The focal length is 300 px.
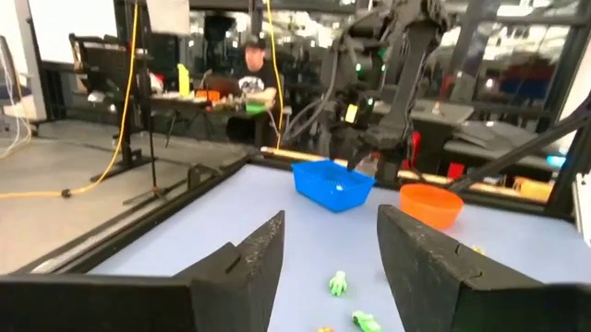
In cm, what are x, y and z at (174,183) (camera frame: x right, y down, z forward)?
(-103.2, 12.3, 249.7)

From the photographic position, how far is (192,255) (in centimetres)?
41.6

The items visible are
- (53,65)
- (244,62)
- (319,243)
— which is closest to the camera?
(319,243)

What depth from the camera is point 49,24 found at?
3.08m

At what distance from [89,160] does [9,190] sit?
718 millimetres

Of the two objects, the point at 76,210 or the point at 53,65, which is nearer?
the point at 76,210

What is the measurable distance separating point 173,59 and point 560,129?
9.998ft

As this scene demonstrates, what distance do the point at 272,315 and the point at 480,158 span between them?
891 mm

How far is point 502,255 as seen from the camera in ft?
1.60

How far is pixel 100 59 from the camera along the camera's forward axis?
204.0 cm

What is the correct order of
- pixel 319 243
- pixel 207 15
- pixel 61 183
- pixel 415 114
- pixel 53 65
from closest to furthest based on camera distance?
1. pixel 319 243
2. pixel 415 114
3. pixel 61 183
4. pixel 207 15
5. pixel 53 65

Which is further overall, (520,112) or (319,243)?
(520,112)

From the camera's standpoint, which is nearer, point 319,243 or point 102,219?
point 319,243

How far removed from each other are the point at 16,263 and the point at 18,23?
117.44 inches

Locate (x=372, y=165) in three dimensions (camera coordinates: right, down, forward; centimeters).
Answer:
(19.9, -1.0, 80.1)

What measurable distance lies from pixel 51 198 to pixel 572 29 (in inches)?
186.18

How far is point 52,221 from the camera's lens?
1820 millimetres

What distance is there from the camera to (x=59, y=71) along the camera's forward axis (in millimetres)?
3404

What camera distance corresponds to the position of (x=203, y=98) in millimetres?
2224

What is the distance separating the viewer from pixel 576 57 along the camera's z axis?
283.6 centimetres

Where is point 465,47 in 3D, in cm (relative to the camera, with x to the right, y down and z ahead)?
(172.0, -125.1, 304.1)

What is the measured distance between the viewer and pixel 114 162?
2.72 meters

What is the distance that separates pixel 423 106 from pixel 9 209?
8.242 ft
